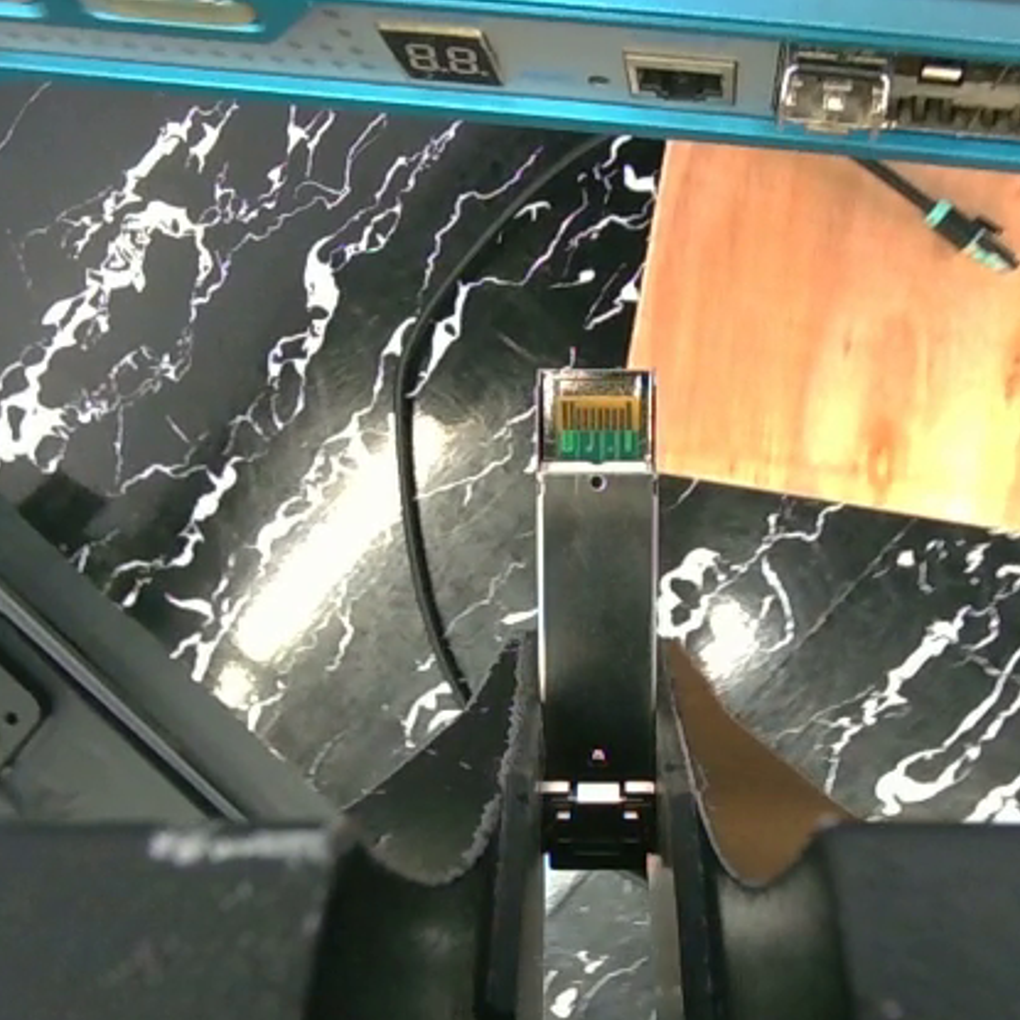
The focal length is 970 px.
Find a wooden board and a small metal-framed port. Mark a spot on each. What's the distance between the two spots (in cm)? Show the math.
Wooden board: at (839, 362), depth ≈ 41.2 cm
Small metal-framed port: at (677, 79), depth ≈ 14.1 cm
Offset across the image ≈ 8.8 cm
Depth offset = 41.2 − 14.1 = 27.1 cm
Total distance = √(offset across the image² + depth offset²) = √(8.8² + 27.1²) = 28.5 cm
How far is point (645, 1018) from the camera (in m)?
0.43
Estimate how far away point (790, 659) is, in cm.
42.7
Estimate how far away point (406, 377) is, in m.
0.44
